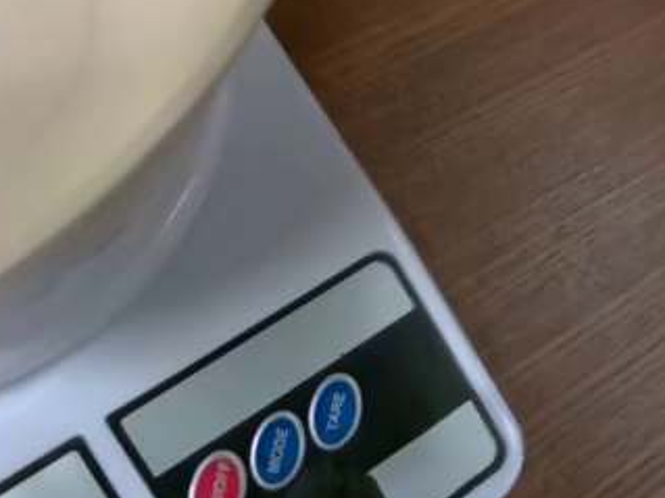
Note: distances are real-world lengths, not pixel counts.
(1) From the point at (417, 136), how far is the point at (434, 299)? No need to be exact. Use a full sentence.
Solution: The actual distance between the point at (417, 136) and the point at (434, 299) is close to 51 millimeters.
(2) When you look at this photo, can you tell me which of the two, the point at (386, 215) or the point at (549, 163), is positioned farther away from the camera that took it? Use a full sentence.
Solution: In this photo, of the point at (386, 215) and the point at (549, 163), the more distant one is the point at (549, 163).
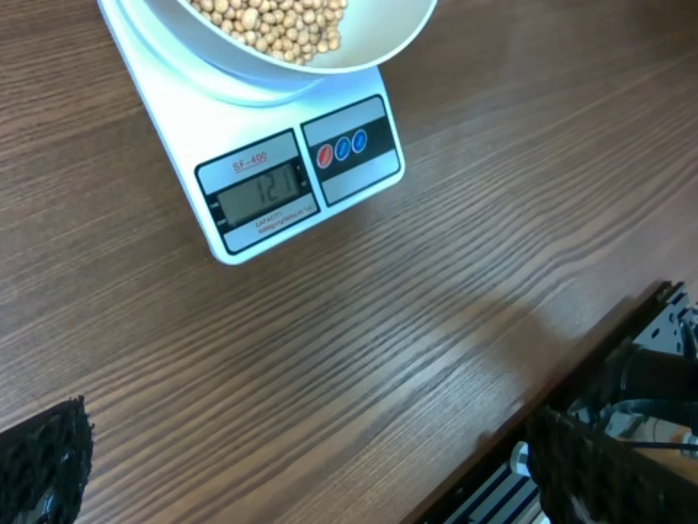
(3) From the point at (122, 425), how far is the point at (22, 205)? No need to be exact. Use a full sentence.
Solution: The actual distance between the point at (122, 425) and the point at (22, 205) is close to 129 millimeters.
